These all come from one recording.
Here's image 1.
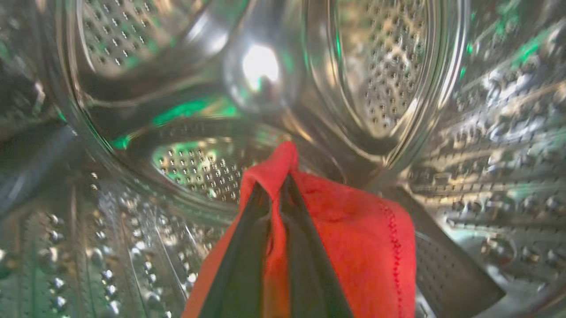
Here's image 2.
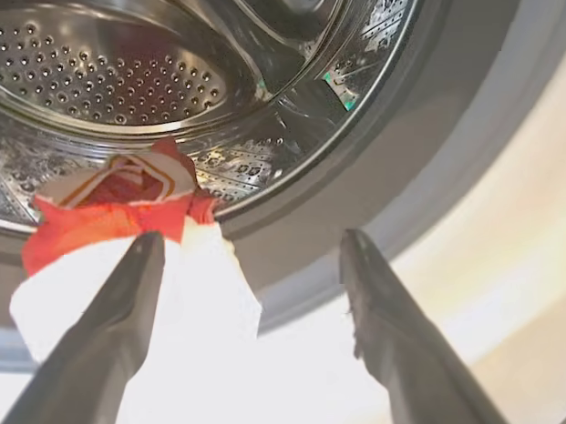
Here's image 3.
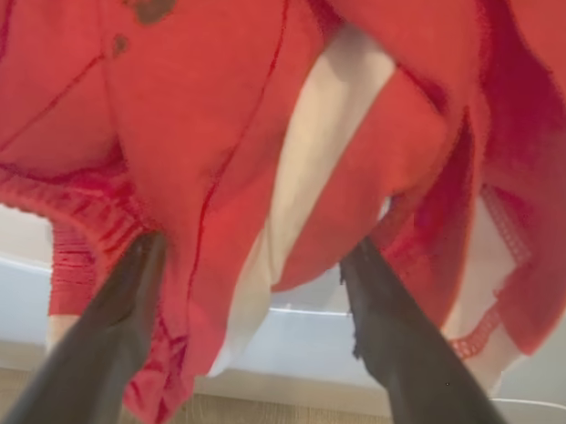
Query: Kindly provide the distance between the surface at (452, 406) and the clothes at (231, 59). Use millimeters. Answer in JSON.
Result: {"value_mm": 66}
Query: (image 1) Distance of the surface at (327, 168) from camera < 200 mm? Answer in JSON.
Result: {"value": false}
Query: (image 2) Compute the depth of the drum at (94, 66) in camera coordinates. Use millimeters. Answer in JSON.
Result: {"value_mm": 451}
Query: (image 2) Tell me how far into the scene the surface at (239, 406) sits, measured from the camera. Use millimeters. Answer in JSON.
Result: {"value_mm": 244}
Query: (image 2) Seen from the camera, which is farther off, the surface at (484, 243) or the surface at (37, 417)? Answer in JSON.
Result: {"value": "surface at (484, 243)"}
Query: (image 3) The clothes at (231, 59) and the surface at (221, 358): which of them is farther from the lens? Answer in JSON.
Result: {"value": "surface at (221, 358)"}
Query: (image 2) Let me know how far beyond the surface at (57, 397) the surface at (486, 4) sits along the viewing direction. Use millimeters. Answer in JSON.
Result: {"value_mm": 85}
